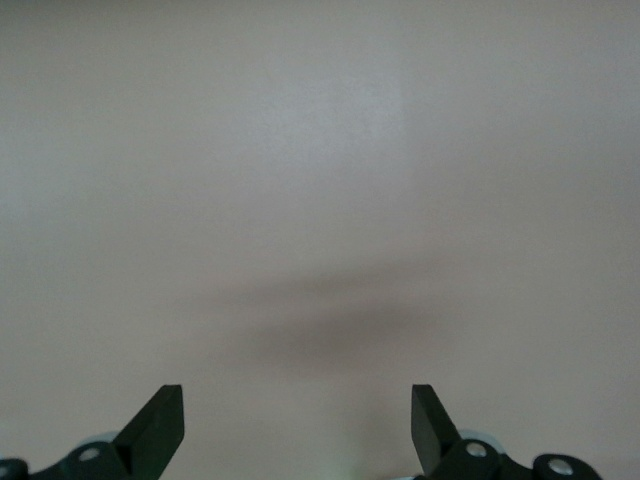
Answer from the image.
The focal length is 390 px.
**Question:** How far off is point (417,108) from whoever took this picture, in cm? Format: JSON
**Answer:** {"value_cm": 57.9}

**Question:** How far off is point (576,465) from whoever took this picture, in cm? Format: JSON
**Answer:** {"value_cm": 9.3}

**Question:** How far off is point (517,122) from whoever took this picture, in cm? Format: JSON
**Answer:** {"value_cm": 58.0}

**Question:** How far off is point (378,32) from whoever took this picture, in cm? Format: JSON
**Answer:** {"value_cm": 56.1}

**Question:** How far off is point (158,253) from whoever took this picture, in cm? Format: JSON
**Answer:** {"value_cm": 62.0}

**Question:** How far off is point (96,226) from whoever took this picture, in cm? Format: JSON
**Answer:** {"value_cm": 61.4}

